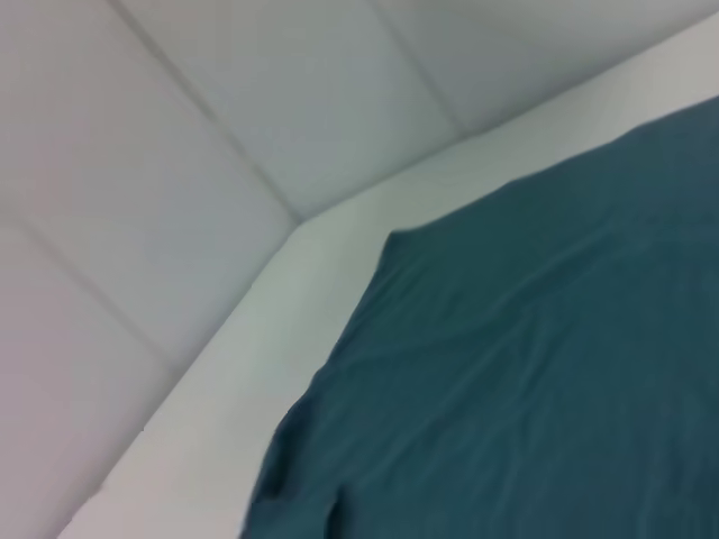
The camera sees the point at (x=17, y=387) at a depth of 34 in.
Of the point at (x=360, y=207) and the point at (x=581, y=152), the more remote from the camera is the point at (x=360, y=207).
Of the point at (x=244, y=191) and the point at (x=149, y=352), the more remote from the camera is the point at (x=244, y=191).
Of the point at (x=700, y=263) and the point at (x=236, y=382), the one in front from the camera's view is the point at (x=700, y=263).
The 3D distance between the point at (x=17, y=387) and the point at (x=360, y=207) comes to 22 in.
